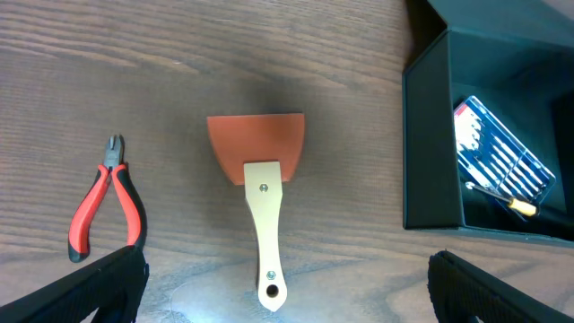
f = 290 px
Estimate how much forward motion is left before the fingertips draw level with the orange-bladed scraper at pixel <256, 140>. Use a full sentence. The forward distance from the fingertips along the gripper's pointing direction to the orange-bladed scraper at pixel <256, 140> is 19.2 cm.
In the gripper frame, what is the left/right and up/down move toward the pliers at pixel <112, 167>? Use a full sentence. The in-plane displacement from the gripper axis to the pliers at pixel <112, 167> amounts to 15.6 cm left and 4.5 cm down.
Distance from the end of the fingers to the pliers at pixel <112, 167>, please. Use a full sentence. The gap between the jaw tips and the pliers at pixel <112, 167> is about 22.6 cm.
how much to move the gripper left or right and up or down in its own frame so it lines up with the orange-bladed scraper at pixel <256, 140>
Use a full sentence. The in-plane displacement from the gripper axis to the orange-bladed scraper at pixel <256, 140> amounts to 3.2 cm left and 3.3 cm down.
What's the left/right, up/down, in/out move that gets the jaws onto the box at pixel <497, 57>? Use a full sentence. For the jaws to reach the box at pixel <497, 57>, they need to travel 21.2 cm right, 3.8 cm up and 24.0 cm forward.
